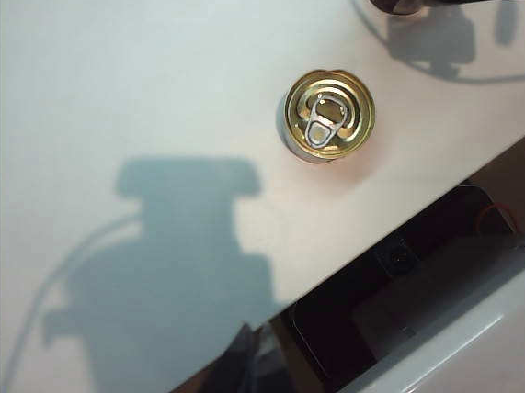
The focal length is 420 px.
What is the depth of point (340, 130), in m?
0.248
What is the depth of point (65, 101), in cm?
26.8
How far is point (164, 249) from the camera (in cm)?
26.6
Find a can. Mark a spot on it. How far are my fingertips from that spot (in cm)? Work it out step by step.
Where the fingertips would meet: pixel (255, 340), depth: about 9.5 cm
Can: pixel (328, 110), depth: about 24.8 cm
Ahead = object depth - fingertip depth = 24.8 - 9.5 = 15.3 cm
Right of the fingertips: about 2.8 cm
Down from the fingertips: about -7.6 cm
Distance = sqrt(ahead^2 + right^2 + down^2) = sqrt(15.3^2 + 2.8^2 + (-7.6)^2) = 17.3 cm
